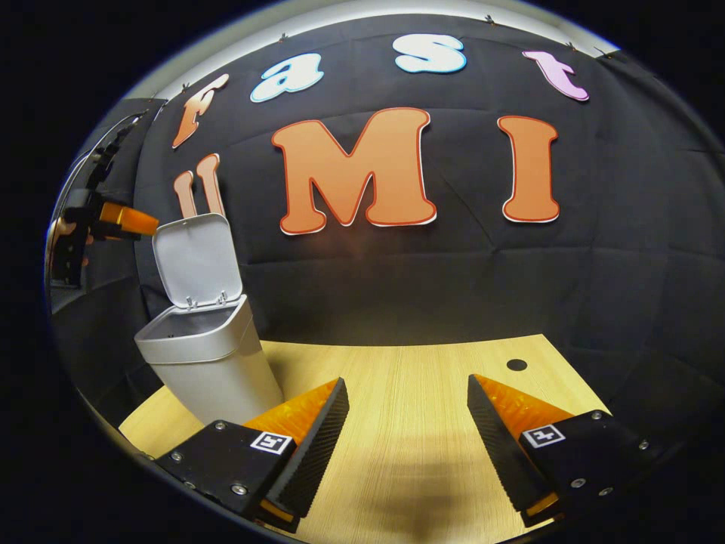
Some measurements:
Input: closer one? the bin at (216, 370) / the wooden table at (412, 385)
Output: The bin.
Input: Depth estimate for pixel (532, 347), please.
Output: 495 millimeters.
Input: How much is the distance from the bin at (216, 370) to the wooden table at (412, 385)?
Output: 399 millimeters.
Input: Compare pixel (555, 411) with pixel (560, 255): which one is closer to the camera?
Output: Pixel (555, 411).
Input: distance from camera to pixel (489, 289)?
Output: 486 millimeters.
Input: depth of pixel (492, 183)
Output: 390 millimeters.
